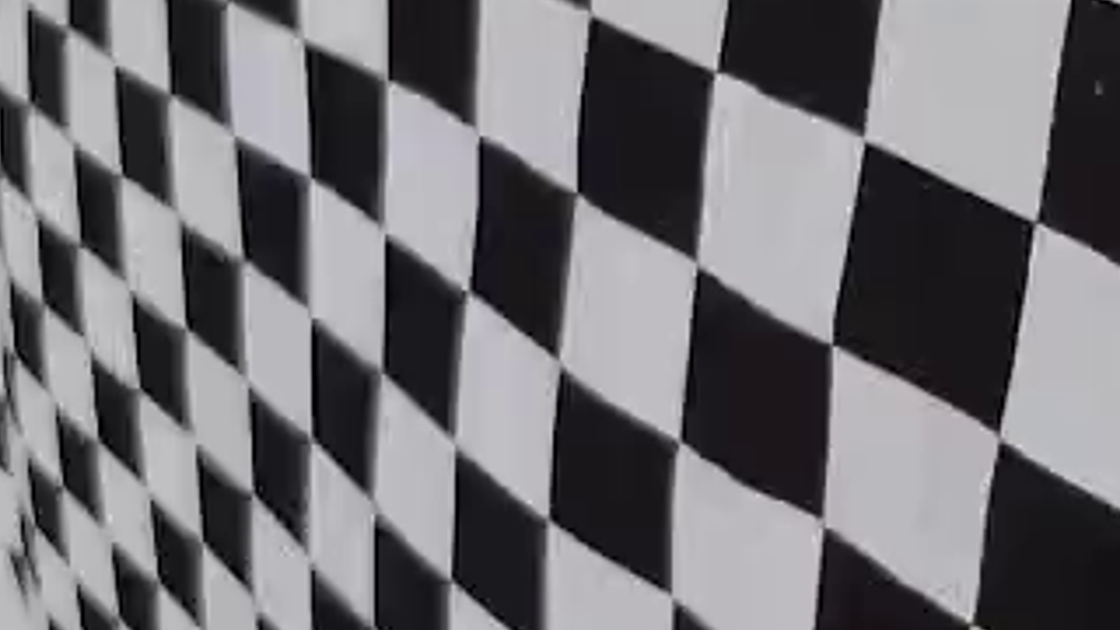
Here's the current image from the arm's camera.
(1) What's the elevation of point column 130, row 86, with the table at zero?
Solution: 0 mm
